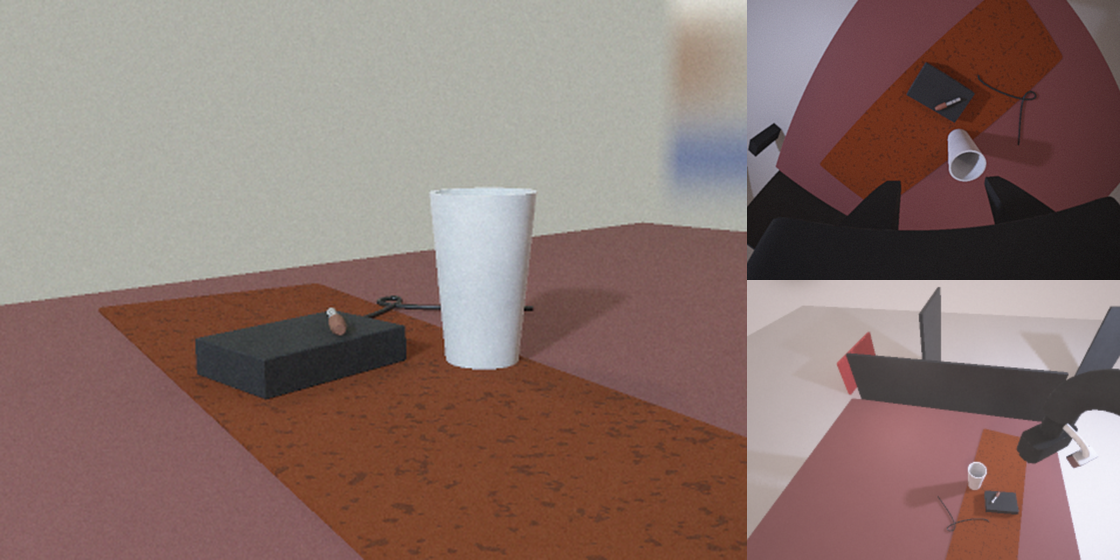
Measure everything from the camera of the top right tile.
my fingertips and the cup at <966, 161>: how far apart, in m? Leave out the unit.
0.316

